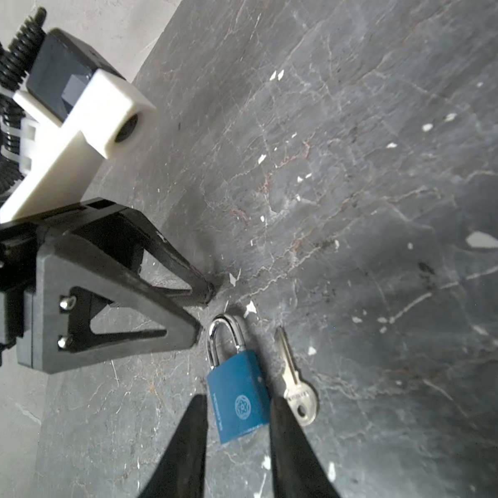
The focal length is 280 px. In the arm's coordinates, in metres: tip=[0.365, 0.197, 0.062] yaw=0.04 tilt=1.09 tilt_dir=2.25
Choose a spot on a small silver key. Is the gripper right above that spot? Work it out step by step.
Small silver key: pixel (299, 393)
Going straight down, the gripper lands at: (318, 392)
Gap right in the picture ≈ -0.010 m
Gap up in the picture ≈ -0.001 m
Picture right, in the arm's axes = (cos(yaw), sin(yaw)) = (cos(0.04), sin(0.04)) = (0.999, 0.040)
Picture up, in the arm's axes = (-sin(yaw), cos(yaw)) = (-0.040, 0.999)
Move = gap right · picture right + gap up · picture up = -0.010 · (0.999, 0.040) + (-0.001) · (-0.040, 0.999) = (-0.010, -0.001) m
Target = tip + move = (0.365, 0.197) + (-0.010, -0.001) = (0.355, 0.196) m
Distance to move = √((-0.010)² + (-0.001)²) = 0.010 m
Lined up (within 0.02 m)? 0.010 < 0.02, so yes
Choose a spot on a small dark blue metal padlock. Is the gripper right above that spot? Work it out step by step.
Small dark blue metal padlock: pixel (238, 391)
Going straight down, the gripper lands at: (318, 392)
Gap right in the picture ≈ -0.039 m
Gap up in the picture ≈ -0.001 m
Picture right, in the arm's axes = (cos(yaw), sin(yaw)) = (cos(0.04), sin(0.04)) = (0.999, 0.040)
Picture up, in the arm's axes = (-sin(yaw), cos(yaw)) = (-0.040, 0.999)
Move = gap right · picture right + gap up · picture up = -0.039 · (0.999, 0.040) + (-0.001) · (-0.040, 0.999) = (-0.039, -0.003) m
Target = tip + move = (0.365, 0.197) + (-0.039, -0.003) = (0.326, 0.194) m
Distance to move = √((-0.039)² + (-0.003)²) = 0.039 m
Lined up (within 0.02 m)? 0.039 ≥ 0.02, so no
